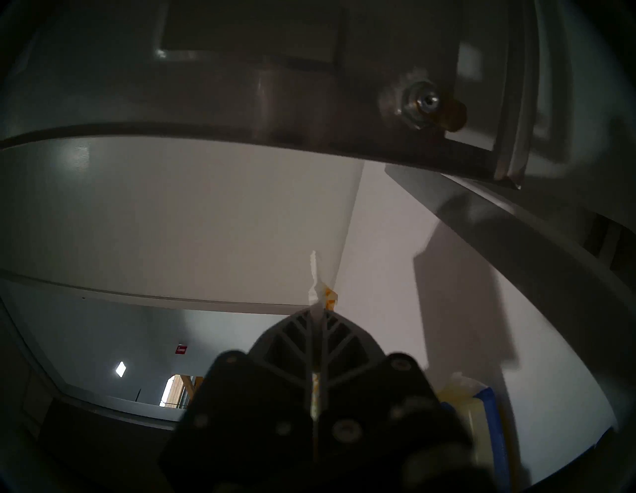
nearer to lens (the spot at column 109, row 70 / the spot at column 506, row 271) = The spot at column 109, row 70
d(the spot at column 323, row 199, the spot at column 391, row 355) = 17.4 inches
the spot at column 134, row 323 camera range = 96.6 inches
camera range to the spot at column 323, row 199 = 19.7 inches
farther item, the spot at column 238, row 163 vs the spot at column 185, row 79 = The spot at column 238, row 163
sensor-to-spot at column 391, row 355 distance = 3.2 inches
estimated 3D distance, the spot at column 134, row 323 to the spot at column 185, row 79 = 127.4 inches
